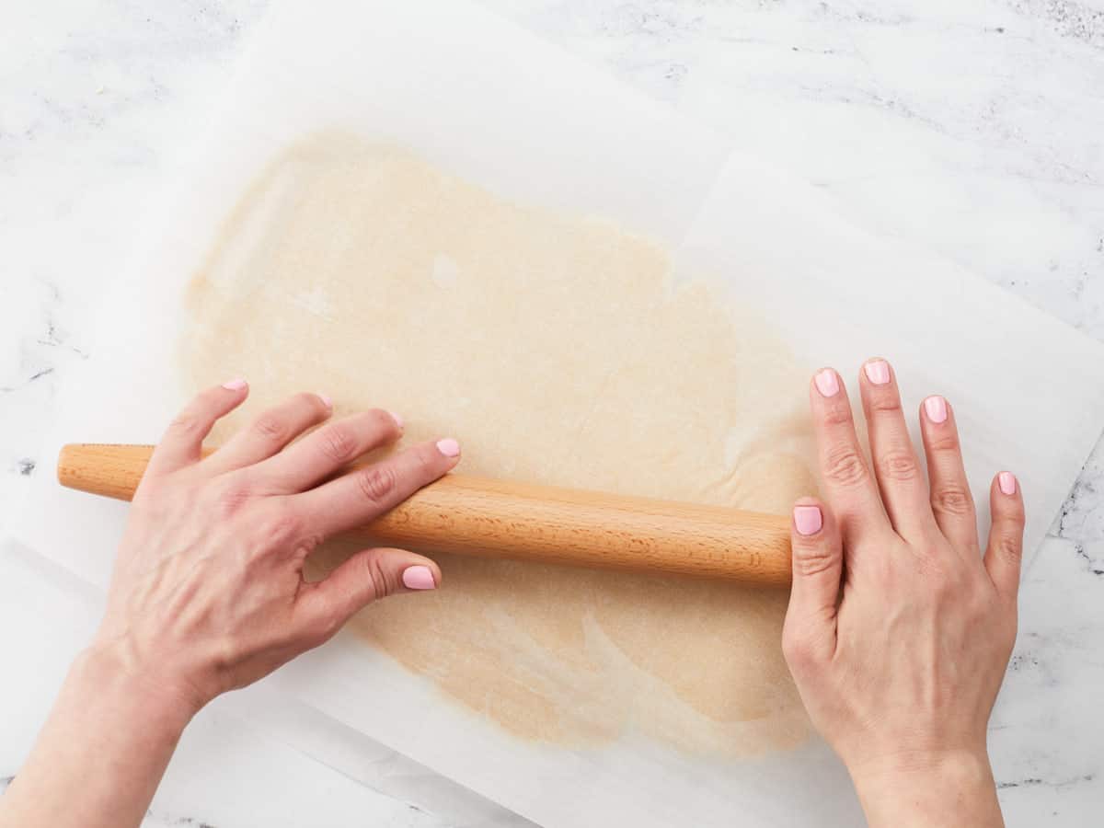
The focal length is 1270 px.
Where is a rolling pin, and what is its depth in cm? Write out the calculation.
Location: (526, 521)
Edge pixels: (57, 465), (786, 554)
Size in pixels = √((786 − 57)² + (554 − 465)²) = 734 px
Physical size ≈ 31.2 cm
Distance = focal length × physical size / size in pixels = 1270 × 31.2 / 734 = 54.0 cm
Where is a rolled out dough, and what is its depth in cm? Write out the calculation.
Location: (524, 412)
Edge pixels: (281, 155), (802, 739)
Size in pixels = √((802 − 281)² + (739 − 155)²) = 783 px
Physical size ≈ 35.7 cm
Distance = focal length × physical size / size in pixels = 1270 × 35.7 / 783 = 57.9 cm
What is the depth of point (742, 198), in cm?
58.3
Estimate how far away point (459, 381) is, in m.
0.58
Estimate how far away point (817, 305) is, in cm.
58.1
